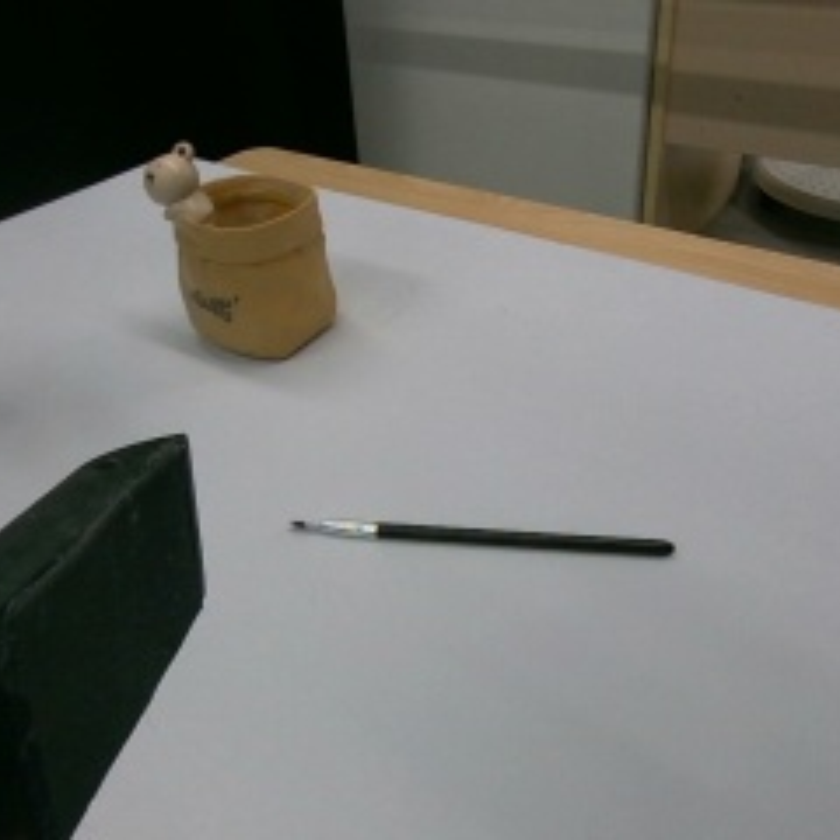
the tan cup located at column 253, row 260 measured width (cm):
7.7
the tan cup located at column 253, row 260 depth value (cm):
37.5
